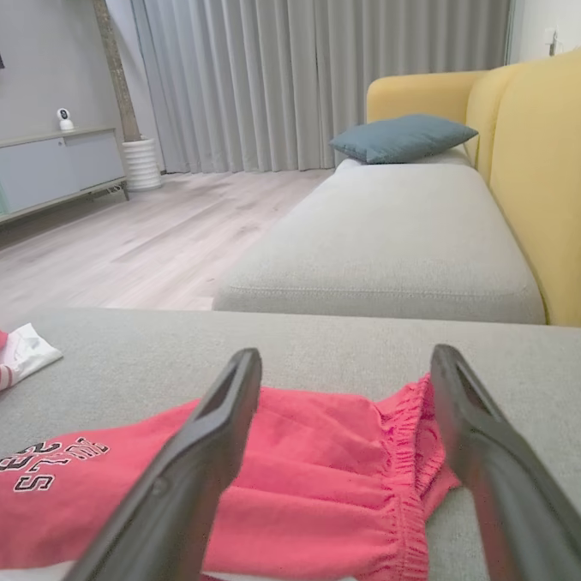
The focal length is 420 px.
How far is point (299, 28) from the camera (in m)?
3.29
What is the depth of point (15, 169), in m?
2.18
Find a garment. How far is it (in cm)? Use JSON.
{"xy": [344, 482], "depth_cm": 22.4}
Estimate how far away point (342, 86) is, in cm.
343.7
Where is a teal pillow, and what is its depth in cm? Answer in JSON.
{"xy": [394, 140], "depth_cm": 162.7}
